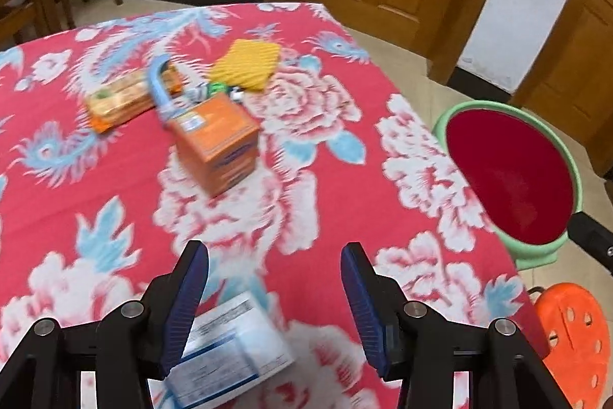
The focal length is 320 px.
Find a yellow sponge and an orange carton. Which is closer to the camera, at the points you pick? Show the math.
Yellow sponge: at (248, 62), depth: about 30.9 cm
Orange carton: at (217, 136), depth: about 19.5 cm
Compare the depths: 19.5 < 30.9
Closer: orange carton
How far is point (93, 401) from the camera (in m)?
0.126
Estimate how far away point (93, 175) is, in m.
0.223
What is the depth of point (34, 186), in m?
0.207
